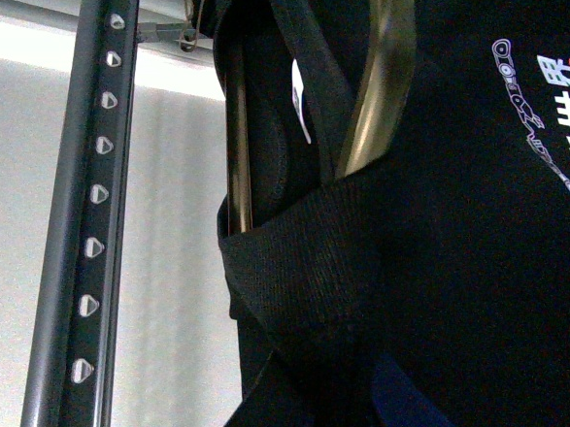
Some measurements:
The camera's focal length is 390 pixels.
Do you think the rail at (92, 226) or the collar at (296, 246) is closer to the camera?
The collar

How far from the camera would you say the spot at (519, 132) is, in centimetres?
Approx. 27.4 centimetres

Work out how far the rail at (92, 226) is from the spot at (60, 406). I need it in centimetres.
Approx. 15.9 centimetres

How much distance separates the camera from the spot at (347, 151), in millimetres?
Approx. 76 millimetres

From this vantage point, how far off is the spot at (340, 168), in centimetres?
Approx. 7.5 centimetres

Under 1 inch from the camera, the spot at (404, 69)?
No

